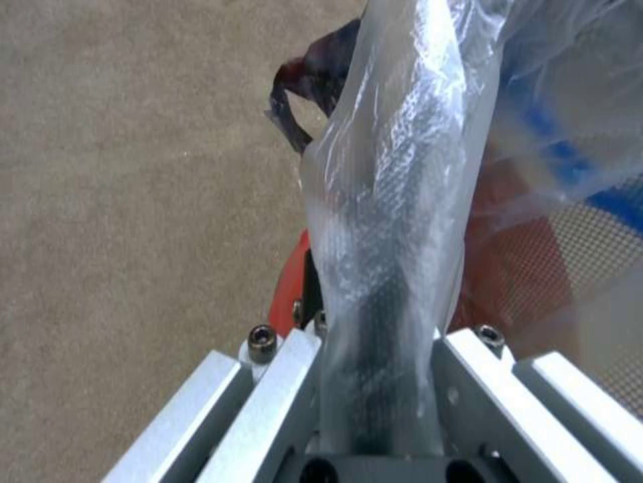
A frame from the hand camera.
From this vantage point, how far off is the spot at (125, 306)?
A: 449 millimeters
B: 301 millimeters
A
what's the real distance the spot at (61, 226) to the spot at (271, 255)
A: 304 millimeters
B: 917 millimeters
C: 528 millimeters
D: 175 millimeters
A
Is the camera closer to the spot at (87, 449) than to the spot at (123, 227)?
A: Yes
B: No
A
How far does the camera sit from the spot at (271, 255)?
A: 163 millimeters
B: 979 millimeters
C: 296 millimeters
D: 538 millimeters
D
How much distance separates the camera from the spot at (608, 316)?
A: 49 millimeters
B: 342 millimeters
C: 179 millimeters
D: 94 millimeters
C
